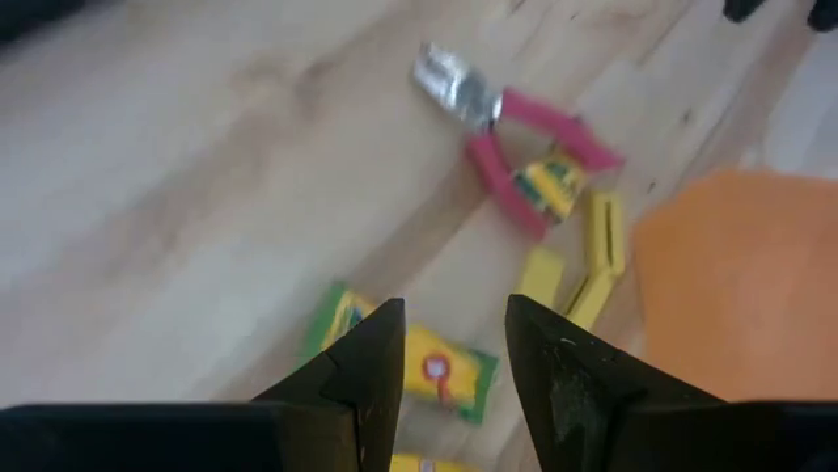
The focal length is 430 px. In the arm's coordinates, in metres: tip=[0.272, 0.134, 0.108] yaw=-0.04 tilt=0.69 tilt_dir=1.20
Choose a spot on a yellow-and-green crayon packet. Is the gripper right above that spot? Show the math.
Yellow-and-green crayon packet: pixel (345, 307)
Going straight down, the gripper lands at: (382, 344)
Gap right in the image ≈ -0.022 m
Gap up in the image ≈ 0.016 m
Image right, in the arm's axes = (cos(yaw), sin(yaw)) = (cos(-0.04), sin(-0.04)) = (0.999, -0.040)
Image up, in the arm's axes = (-sin(yaw), cos(yaw)) = (0.040, 0.999)
Move = gap right · image right + gap up · image up = -0.022 · (0.999, -0.040) + 0.016 · (0.040, 0.999) = (-0.021, 0.017) m
Goal = tip + move = (0.272, 0.134) + (-0.021, 0.017) = (0.251, 0.151) m
Distance to move = √((-0.021)² + 0.017²) = 0.027 m
Lined up (within 0.02 m)? 0.027 ≥ 0.02, so no
